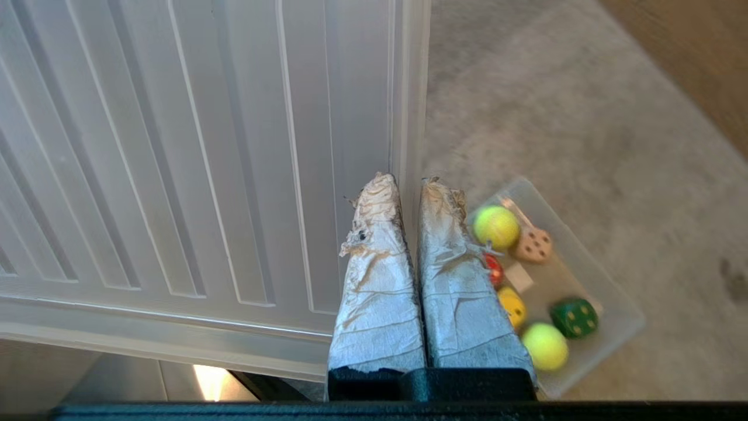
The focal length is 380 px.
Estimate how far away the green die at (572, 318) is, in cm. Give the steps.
Actual size ≈ 6.1 cm
Endpoints: (555, 327), (593, 308)
Apparent size = √((593 − 555)² + (327 − 308)²) = 42 px
Depth = focal length × actual size ÷ apparent size = 380 × 6.1 ÷ 42 = 55.2 cm
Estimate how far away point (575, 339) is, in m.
0.596
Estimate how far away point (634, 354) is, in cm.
59.7
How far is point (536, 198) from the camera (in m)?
0.631
